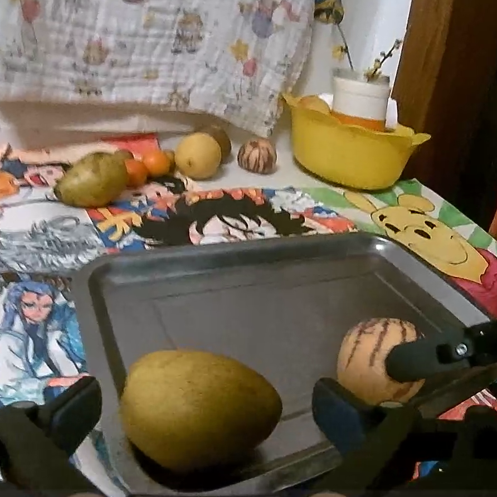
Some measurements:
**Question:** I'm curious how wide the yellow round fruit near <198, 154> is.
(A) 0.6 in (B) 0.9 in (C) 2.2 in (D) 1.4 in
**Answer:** C

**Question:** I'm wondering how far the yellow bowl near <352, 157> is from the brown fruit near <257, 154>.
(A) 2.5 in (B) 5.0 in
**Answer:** B

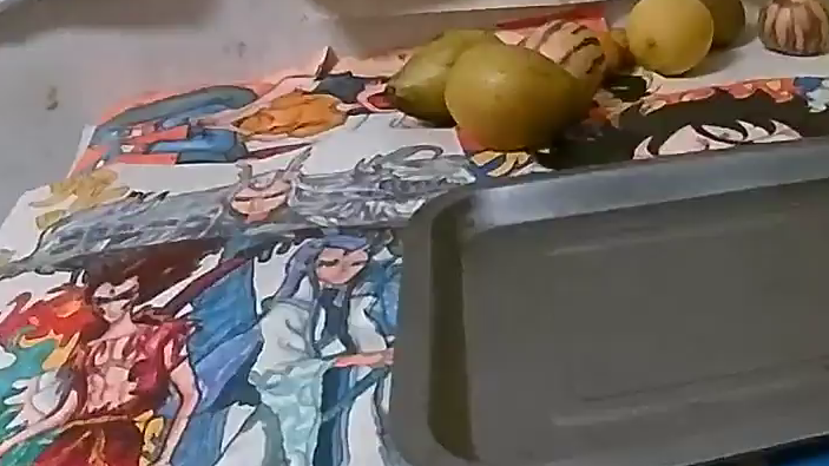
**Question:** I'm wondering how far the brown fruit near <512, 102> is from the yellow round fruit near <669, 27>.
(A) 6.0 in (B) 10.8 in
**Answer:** A

